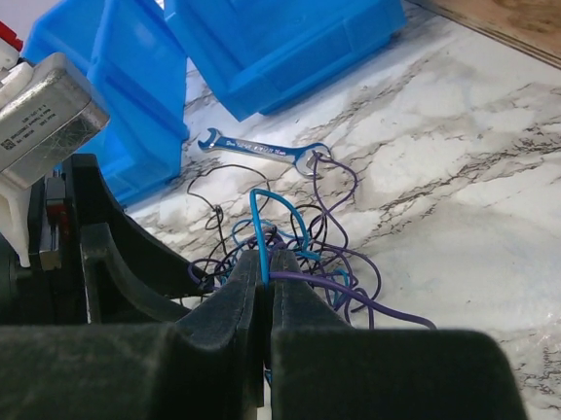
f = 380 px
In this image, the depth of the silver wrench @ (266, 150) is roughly 33 centimetres.
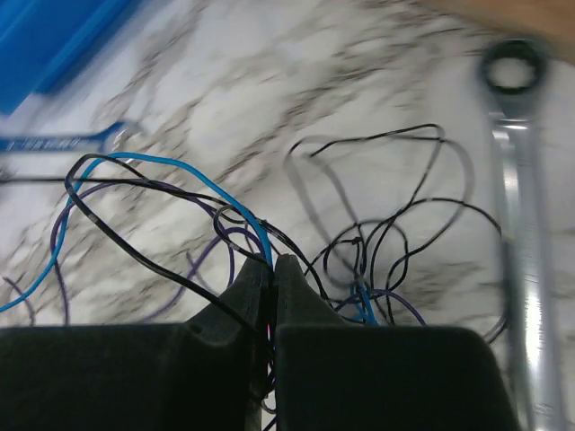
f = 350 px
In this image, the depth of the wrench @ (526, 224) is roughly 16 centimetres.
